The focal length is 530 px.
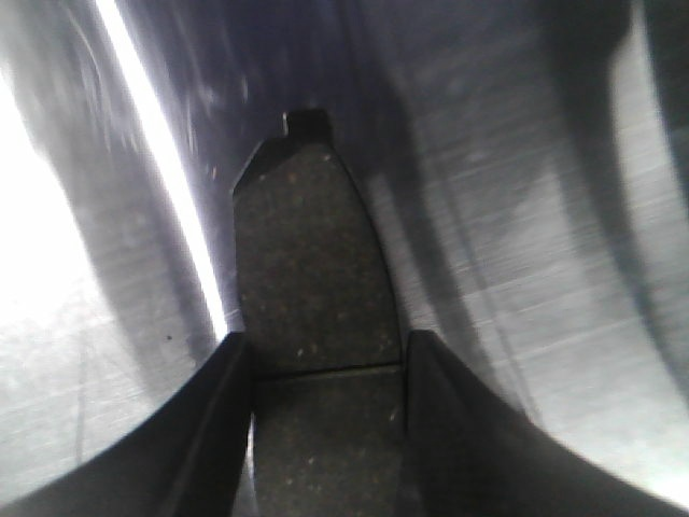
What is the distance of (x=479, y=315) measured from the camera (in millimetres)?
167

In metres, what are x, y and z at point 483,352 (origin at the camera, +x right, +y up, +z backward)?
(0.048, -0.037, -0.166)

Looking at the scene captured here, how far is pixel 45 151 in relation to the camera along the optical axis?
0.171 m

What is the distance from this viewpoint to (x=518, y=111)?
17.3 centimetres

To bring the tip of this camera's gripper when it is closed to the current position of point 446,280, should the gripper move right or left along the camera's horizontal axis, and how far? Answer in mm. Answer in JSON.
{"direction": "right", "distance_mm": 36}

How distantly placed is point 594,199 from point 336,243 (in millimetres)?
102

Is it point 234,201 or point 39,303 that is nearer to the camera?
point 234,201

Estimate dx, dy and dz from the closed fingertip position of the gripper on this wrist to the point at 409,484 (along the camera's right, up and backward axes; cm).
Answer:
(2.4, -4.6, -4.3)

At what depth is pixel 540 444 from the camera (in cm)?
7.5

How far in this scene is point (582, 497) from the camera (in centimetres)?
6.1

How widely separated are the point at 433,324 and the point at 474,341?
0.014m

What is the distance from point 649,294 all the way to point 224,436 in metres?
0.150

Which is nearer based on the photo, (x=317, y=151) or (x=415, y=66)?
(x=317, y=151)

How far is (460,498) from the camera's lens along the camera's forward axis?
80 millimetres

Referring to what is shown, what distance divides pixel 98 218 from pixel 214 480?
0.383 ft

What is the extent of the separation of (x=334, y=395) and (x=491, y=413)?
0.039 m

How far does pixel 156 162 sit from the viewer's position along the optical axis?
0.550ft

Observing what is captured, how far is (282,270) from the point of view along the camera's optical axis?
0.379 feet

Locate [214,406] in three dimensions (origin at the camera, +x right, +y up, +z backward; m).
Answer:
(-0.019, -0.027, -0.085)

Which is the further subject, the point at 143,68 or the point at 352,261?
the point at 143,68

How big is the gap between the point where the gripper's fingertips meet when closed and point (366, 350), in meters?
0.011

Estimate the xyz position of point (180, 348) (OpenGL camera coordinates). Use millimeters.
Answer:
(-47, -35, -165)

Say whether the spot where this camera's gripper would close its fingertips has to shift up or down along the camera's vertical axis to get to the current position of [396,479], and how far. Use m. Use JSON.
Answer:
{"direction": "down", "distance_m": 0.023}

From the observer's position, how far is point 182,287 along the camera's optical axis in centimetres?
17.0

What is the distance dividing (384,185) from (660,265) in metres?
0.094
